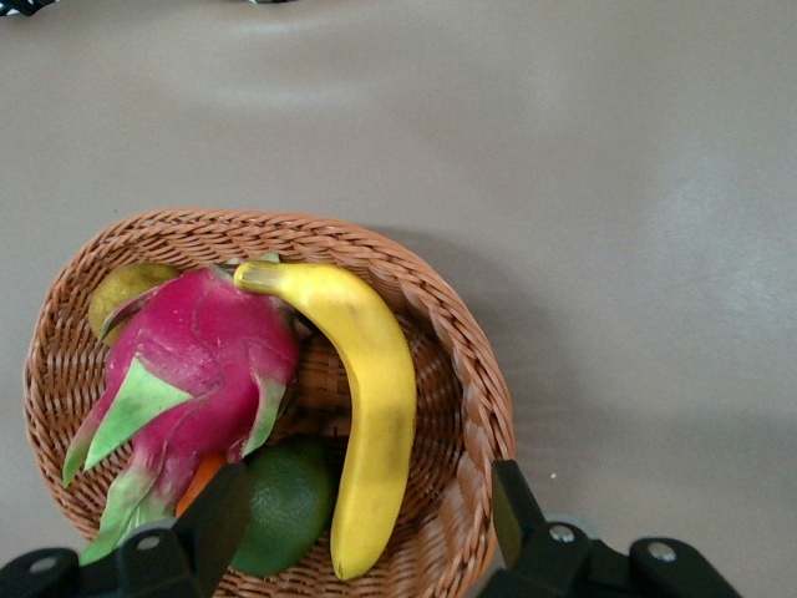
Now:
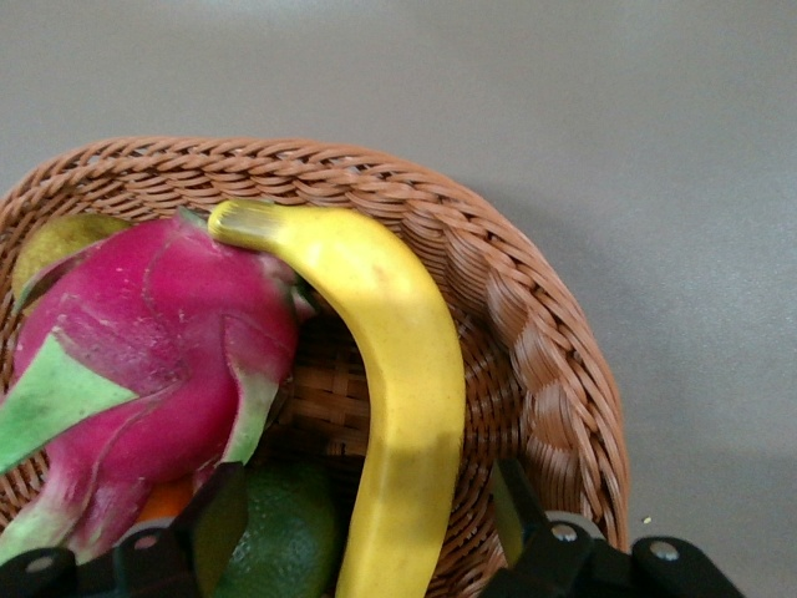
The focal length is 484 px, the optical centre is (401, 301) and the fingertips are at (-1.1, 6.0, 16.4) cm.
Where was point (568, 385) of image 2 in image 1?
[475, 384]
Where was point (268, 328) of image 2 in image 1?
[277, 347]
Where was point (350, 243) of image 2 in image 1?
[331, 289]
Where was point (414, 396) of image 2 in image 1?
[378, 392]
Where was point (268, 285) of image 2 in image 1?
[276, 317]
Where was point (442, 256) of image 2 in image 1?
[399, 291]
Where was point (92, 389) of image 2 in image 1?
[165, 393]
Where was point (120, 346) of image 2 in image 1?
[180, 364]
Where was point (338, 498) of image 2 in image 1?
[330, 464]
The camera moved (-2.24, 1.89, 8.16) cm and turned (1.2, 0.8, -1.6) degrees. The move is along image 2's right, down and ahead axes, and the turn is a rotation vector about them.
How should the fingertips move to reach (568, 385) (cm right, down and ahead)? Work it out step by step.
In image 1: (475, 384)
Lens distortion: small
Without the rotation = (475, 384) rotated by (-1.2, -0.8, 1.6) degrees = (466, 396)
Disparity in x = 466 - 568 = -102 px
Pixels from centre = 466 - 401 = 65 px
Depth = (focal length × move right - pixels from centre × move ahead) / disparity = (484 × (-2.24) - 65 × 8.16) / (-102) = (-1084.16 - 530.4) / (-102) = -1614.56 / (-102) = 15.8 cm
Right of the camera = (x - centre x) × depth / focal length = (568 - 401) × 15.8 / 484 = 5.5 cm
Down from the camera = (y - centre y) × depth / focal length = (385 - 301) × 15.8 / 484 = 2.7 cm
Offset = (right, down, depth) - fingertips = (5.5, 2.7, 15.8) - (-1.1, 6.0, 16.4) = (6.6, -3.3, -0.6) cm
Is that point where the fingertips would close? no
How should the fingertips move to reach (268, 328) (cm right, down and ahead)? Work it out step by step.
In image 1: (277, 347)
Lens distortion: small
Without the rotation = (277, 347) rotated by (-1.2, -0.8, 1.6) degrees = (268, 354)
Disparity in y = 354 - 328 = 26 px
Pixels from centre = 354 - 301 = 53 px
Depth = (focal length × move down - pixels from centre × move ahead) / disparity = (484 × 1.89 - 53 × 8.16) / 26 = (914.76 - 432.48) / 26 = 482.28 / 26 = 18.5 cm
Right of the camera = (x - centre x) × depth / focal length = (268 - 401) × 18.5 / 484 = -5.1 cm
Down from the camera = (y - centre y) × depth / focal length = (328 - 301) × 18.5 / 484 = 1.0 cm
Offset = (right, down, depth) - fingertips = (-5.1, 1.0, 18.5) - (-1.1, 6.0, 16.4) = (-4.0, -5.0, 2.1) cm
Is that point where the fingertips would close? no
